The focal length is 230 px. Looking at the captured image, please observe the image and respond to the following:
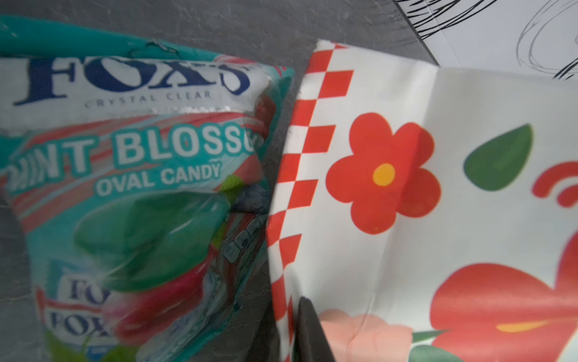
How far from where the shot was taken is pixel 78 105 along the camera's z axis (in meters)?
0.067

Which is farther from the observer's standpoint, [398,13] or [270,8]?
[398,13]

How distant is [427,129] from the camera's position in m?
0.082

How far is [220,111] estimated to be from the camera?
0.080 meters

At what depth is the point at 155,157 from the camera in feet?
0.230

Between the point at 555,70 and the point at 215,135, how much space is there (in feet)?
1.963

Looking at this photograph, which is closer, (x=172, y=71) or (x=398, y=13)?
(x=172, y=71)

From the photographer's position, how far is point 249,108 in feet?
0.292

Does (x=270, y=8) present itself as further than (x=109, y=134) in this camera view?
Yes

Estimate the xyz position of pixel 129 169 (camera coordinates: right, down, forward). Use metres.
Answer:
(-0.047, -0.003, 0.068)

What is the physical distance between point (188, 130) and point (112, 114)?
22 millimetres

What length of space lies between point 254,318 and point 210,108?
141 mm

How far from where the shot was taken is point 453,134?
0.253 feet

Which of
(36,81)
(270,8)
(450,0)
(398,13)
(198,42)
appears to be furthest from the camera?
(450,0)

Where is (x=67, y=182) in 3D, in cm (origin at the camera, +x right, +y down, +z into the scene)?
(-6.2, 0.0, 6.3)

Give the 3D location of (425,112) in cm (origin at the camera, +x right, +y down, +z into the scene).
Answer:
(5.0, -2.3, 8.2)

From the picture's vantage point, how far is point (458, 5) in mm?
316

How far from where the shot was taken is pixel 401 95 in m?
0.082

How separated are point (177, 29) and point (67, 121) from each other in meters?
0.092

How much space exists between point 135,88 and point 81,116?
16mm

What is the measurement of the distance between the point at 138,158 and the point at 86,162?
0.51 inches

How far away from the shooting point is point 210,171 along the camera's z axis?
0.076 metres

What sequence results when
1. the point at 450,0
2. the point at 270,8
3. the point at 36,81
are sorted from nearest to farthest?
the point at 36,81, the point at 270,8, the point at 450,0
